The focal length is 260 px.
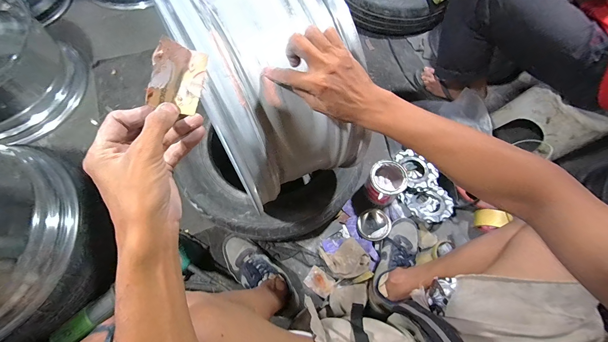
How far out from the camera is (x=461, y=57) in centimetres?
72.4

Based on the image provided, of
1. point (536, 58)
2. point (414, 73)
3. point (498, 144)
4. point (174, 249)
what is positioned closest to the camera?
point (174, 249)

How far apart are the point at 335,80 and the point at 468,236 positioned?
713 millimetres

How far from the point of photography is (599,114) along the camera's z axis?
0.67 metres

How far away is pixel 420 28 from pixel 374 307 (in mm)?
1002

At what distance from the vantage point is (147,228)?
21.9 centimetres

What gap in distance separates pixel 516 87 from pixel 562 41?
46.9 centimetres

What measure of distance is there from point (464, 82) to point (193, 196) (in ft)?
2.88

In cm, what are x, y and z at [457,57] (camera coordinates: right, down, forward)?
(43.4, -32.0, 73.1)

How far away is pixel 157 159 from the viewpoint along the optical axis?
0.23 meters

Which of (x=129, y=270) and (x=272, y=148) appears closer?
(x=129, y=270)

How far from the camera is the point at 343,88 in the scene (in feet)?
1.09

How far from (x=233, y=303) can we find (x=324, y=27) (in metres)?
0.41

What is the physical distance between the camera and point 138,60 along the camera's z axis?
1059 mm

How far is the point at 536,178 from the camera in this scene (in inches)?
11.23

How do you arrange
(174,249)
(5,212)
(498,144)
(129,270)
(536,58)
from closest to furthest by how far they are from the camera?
(129,270) → (174,249) → (498,144) → (5,212) → (536,58)

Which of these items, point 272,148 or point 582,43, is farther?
point 582,43

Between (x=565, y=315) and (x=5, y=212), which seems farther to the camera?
(x=5, y=212)

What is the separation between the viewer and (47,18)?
1.04m

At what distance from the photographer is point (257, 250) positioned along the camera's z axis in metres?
0.72

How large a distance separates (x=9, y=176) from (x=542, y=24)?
1148 millimetres

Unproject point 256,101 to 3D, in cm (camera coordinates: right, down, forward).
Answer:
(-7.0, -10.3, 38.7)

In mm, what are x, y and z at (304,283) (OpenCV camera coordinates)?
(0, 315, 725)
